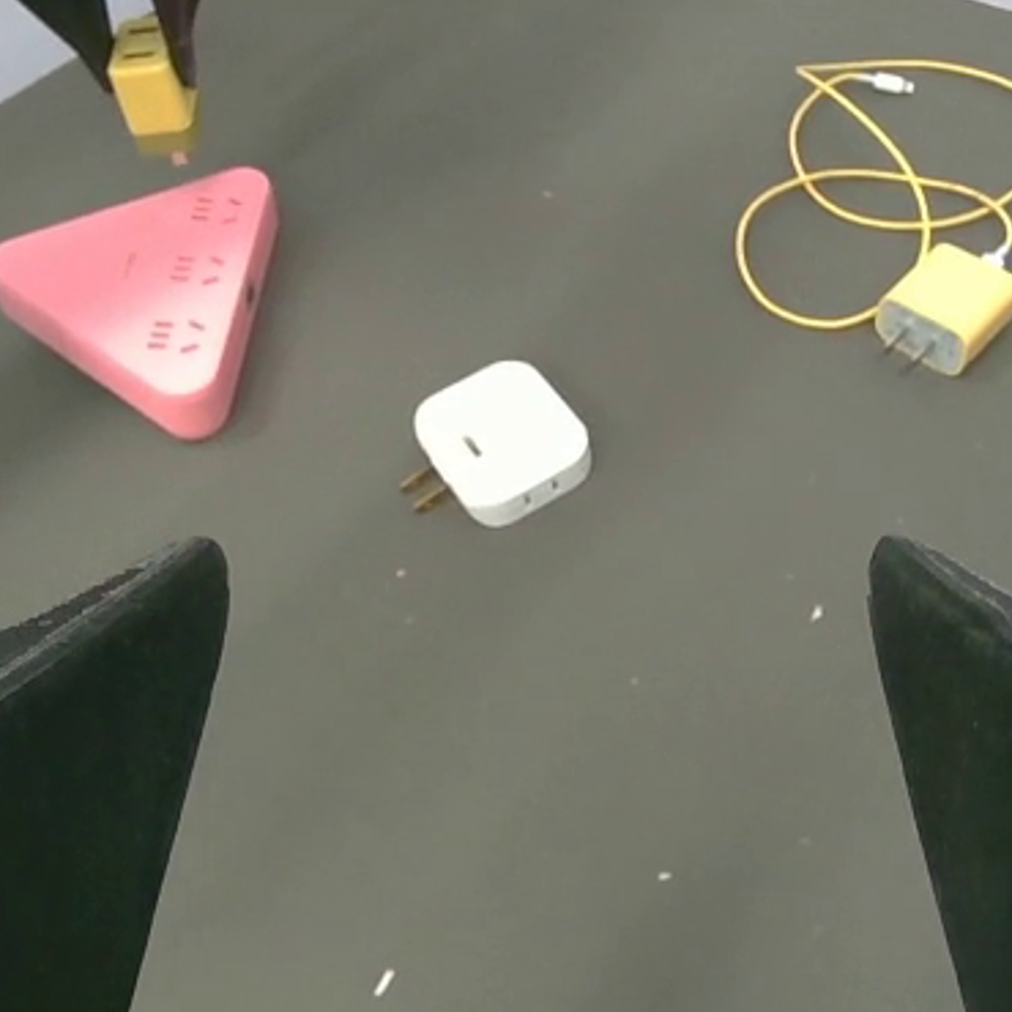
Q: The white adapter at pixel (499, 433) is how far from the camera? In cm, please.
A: 43.1 centimeters
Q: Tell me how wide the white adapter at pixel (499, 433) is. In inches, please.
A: 2.3 inches
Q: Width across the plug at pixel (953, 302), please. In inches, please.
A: 2.2 inches
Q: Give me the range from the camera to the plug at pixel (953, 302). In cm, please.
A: 43.7 centimeters
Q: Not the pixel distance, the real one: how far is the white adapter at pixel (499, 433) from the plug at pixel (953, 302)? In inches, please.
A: 7.6 inches
